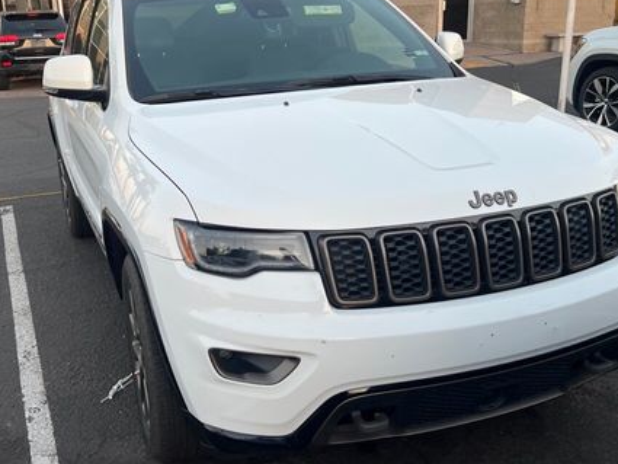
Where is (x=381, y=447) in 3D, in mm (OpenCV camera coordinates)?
(293, 873, 3017)

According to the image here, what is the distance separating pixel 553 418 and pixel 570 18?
8328 mm

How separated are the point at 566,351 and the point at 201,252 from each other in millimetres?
1231

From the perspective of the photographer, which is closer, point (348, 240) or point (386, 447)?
point (348, 240)

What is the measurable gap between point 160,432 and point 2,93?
15334 millimetres

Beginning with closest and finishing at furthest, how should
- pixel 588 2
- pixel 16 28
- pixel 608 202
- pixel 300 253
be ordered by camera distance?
pixel 300 253
pixel 608 202
pixel 16 28
pixel 588 2

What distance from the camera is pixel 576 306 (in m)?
2.44

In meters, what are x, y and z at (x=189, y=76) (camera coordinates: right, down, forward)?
(-0.56, -0.73, 3.48)

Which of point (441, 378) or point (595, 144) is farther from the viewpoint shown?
point (595, 144)

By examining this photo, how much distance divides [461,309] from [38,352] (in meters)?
2.51

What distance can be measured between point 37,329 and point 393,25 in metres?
2.65

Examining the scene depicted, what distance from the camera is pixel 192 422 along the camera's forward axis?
2433 mm

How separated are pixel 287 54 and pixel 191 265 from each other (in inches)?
68.4

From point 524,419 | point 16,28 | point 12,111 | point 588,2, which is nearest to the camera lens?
point 524,419

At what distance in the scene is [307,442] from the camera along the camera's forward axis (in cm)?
231

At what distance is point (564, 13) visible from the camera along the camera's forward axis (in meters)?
20.5

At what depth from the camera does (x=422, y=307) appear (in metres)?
2.30

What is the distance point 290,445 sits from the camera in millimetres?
2313

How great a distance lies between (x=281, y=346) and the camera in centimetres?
218

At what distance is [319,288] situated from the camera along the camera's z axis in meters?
2.24

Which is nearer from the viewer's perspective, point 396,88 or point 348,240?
point 348,240

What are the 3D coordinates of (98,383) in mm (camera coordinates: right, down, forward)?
(-1026, 736, 3564)

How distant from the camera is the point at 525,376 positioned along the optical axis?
2.43 metres
